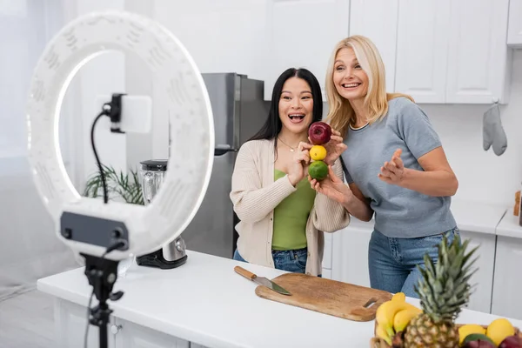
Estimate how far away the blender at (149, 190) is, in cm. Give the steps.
Edges: (165, 159), (161, 268)
Physical size ≈ 36.9 cm
Size in the image = √((165 − 161)² + (268 − 159)²) = 109 px
Focal length ≈ 490 px
Depth = focal length × physical size / size in the image = 490 × 36.9 / 109 = 165.9 cm
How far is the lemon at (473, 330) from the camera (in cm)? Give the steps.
Edges: (459, 339), (485, 329)
Physical size ≈ 5.6 cm
Size in the image = √((485 − 459)² + (339 − 329)²) = 28 px
Depth = focal length × physical size / size in the image = 490 × 5.6 / 28 = 98.0 cm
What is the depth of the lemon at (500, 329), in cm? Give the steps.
Edges: (488, 337), (510, 322)
Physical size ≈ 5.2 cm
Size in the image = √((510 − 488)² + (337 − 322)²) = 27 px
Depth = focal length × physical size / size in the image = 490 × 5.2 / 27 = 94.4 cm
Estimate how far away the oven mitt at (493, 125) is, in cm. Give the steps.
Edges: (495, 102), (497, 155)
Physical size ≈ 30.9 cm
Size in the image = √((497 − 495)² + (155 − 102)²) = 53 px
Depth = focal length × physical size / size in the image = 490 × 30.9 / 53 = 285.7 cm
